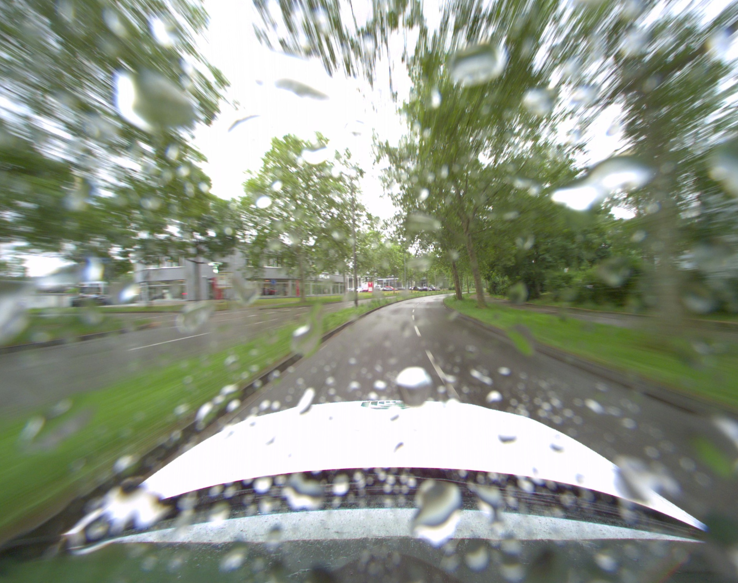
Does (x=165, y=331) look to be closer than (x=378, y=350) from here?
No

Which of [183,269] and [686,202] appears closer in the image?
[686,202]

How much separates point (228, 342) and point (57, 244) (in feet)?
111

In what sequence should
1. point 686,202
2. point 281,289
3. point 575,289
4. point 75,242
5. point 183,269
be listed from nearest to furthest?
point 686,202
point 575,289
point 75,242
point 183,269
point 281,289

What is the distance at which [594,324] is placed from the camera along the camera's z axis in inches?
396

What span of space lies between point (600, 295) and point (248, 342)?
21888 millimetres

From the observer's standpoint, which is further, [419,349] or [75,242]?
[75,242]

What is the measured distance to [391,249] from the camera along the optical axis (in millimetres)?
60867

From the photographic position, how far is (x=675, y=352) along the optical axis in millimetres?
5406

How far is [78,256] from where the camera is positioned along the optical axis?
30606mm

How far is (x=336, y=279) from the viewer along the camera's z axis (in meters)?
68.1

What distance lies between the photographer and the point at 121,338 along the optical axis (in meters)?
9.49

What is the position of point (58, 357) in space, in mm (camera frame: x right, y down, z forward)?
(-7001, 1469, 6901)

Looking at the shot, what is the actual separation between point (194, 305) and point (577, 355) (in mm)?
32489

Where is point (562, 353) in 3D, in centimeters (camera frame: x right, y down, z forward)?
(446, 140, 652)

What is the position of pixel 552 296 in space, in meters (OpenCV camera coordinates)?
(17.70, 0.51, 27.24)

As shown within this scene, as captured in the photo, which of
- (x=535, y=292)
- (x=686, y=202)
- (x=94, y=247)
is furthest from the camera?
(x=94, y=247)

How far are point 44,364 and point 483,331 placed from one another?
469 inches

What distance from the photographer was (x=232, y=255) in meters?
34.8

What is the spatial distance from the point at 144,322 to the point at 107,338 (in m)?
4.79

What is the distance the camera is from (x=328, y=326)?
34.9 feet

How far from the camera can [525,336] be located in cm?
856

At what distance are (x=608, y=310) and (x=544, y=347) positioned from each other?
1241 centimetres
